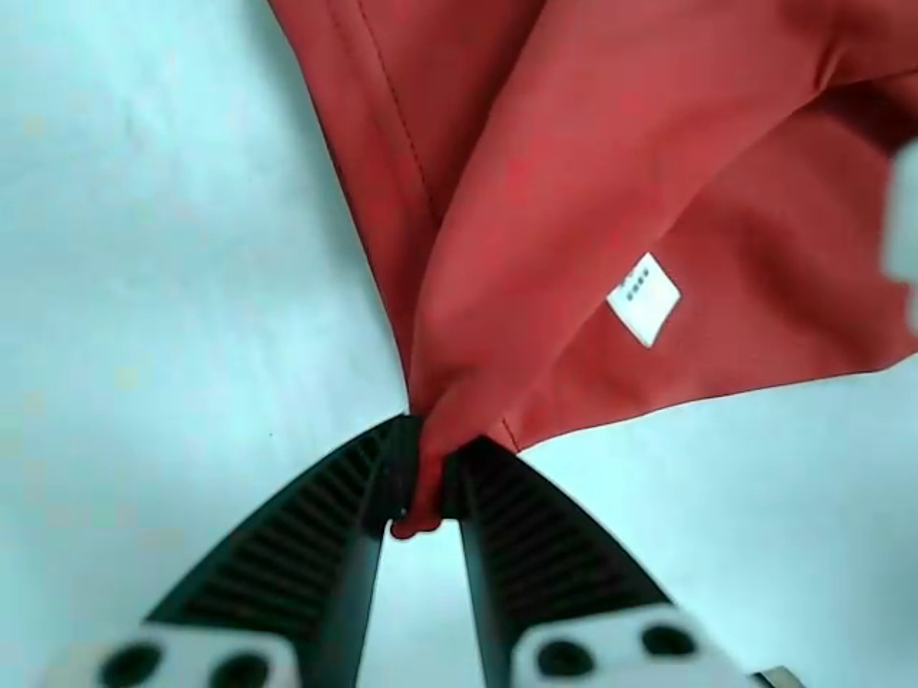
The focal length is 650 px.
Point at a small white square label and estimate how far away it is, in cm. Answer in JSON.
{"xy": [643, 297], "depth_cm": 16.3}
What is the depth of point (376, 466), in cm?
11.8
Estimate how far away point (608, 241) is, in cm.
14.6
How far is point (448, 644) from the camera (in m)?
0.217
